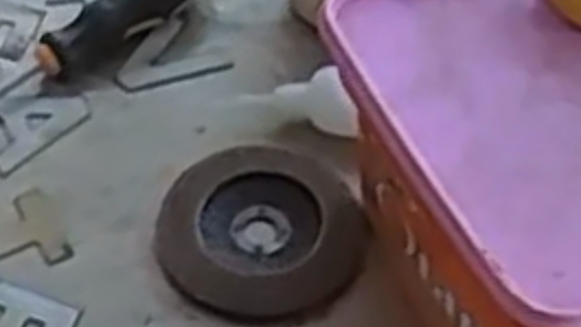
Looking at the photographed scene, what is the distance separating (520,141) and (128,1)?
0.866ft

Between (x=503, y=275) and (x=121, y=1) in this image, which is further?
(x=121, y=1)

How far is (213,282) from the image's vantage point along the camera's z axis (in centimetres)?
64.9

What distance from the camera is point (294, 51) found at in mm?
741

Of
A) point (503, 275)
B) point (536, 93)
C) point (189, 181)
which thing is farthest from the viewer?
point (189, 181)

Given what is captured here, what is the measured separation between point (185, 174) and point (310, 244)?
2.76 inches

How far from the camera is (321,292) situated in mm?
645

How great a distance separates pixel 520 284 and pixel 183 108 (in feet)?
0.901

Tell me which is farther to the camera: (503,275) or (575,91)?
(575,91)

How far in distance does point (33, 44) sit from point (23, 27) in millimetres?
22

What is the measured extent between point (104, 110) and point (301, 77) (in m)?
0.102

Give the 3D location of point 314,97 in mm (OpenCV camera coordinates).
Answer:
(12, -33, 705)

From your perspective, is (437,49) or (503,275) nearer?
(503,275)

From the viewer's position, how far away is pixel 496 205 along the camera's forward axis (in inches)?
20.90

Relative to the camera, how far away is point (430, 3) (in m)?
0.603

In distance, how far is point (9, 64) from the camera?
0.730m

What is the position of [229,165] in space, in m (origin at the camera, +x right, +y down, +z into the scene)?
(-0.030, 0.001, 0.689)

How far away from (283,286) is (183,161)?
95 mm

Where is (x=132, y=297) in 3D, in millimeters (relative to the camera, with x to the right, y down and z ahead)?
(-72, 60, 645)

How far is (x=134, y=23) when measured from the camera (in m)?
0.730

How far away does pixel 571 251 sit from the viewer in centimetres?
51.0

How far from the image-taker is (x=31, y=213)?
2.202 feet

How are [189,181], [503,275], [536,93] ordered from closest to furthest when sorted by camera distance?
[503,275] → [536,93] → [189,181]
